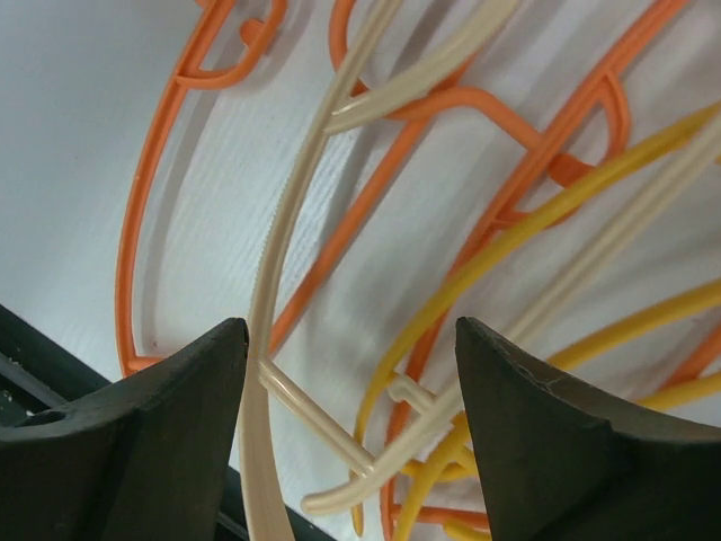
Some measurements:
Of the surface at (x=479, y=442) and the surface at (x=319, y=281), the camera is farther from the surface at (x=319, y=281).
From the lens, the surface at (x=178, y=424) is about 9 centimetres away.
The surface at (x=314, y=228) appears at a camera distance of 21 centimetres.
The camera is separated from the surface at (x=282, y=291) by 21 centimetres.
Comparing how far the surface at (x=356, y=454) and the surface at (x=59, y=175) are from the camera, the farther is the surface at (x=59, y=175).
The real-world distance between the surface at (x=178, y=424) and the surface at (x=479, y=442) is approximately 7 centimetres.
